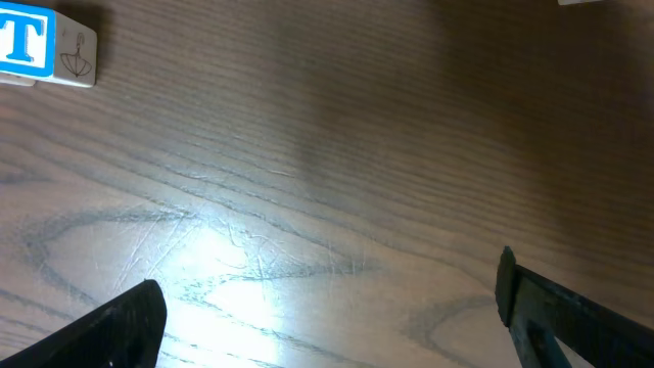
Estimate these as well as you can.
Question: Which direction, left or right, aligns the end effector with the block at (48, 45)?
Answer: left

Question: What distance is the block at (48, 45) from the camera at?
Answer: 0.147 m

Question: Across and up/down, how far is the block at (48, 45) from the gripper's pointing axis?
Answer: 0.124 m to the left / 0.066 m up

